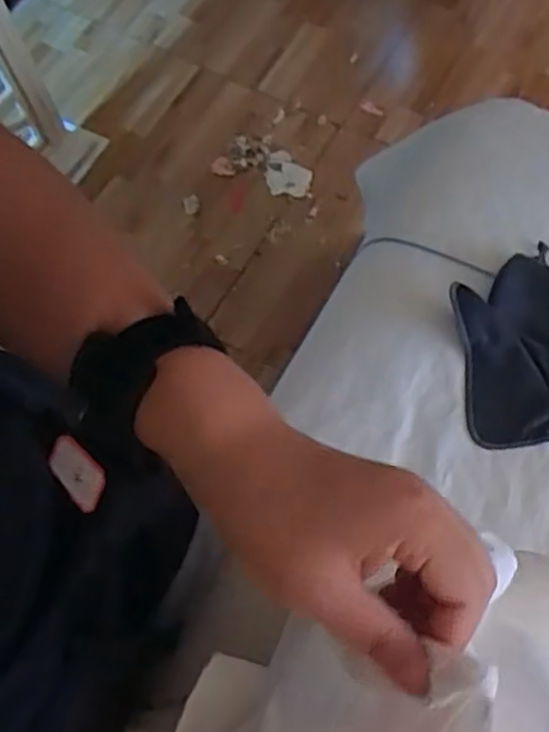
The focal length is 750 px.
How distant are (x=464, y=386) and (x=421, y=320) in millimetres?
103

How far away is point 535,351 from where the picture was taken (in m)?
0.89

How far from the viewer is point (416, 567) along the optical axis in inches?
11.16

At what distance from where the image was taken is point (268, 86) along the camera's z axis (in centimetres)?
193.5

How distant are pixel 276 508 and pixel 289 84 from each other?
1791 mm

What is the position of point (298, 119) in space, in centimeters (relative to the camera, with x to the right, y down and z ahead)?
(6.8, -55.9, 182.2)

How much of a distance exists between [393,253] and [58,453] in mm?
717

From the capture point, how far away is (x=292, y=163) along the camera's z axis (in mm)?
1778

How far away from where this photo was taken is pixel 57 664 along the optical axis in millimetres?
450

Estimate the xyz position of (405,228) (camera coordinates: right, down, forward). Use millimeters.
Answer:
(197, -197, 1114)

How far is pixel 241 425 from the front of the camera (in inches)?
12.25

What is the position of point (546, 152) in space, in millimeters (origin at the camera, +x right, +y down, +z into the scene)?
(387, -297, 1054)

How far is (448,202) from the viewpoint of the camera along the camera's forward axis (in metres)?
1.09

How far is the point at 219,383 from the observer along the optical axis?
31.9 centimetres

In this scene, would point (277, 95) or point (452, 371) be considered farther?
point (277, 95)

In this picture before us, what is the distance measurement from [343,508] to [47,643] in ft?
0.80

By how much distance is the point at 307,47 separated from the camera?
76.71 inches

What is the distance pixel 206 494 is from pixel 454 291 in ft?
2.19

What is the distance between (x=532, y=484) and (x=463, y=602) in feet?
1.92
